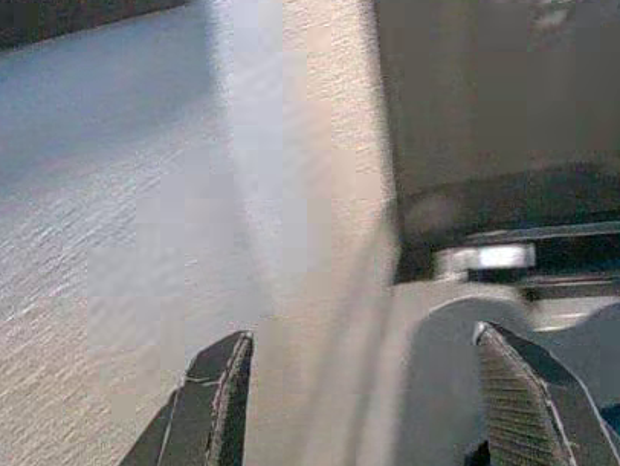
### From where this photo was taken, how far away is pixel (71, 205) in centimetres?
29.7 centimeters

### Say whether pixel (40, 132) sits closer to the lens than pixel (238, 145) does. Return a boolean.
true

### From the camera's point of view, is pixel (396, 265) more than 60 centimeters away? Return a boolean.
false

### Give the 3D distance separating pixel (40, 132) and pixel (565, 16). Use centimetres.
24.3 centimeters

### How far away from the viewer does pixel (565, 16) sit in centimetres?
28.5 centimeters

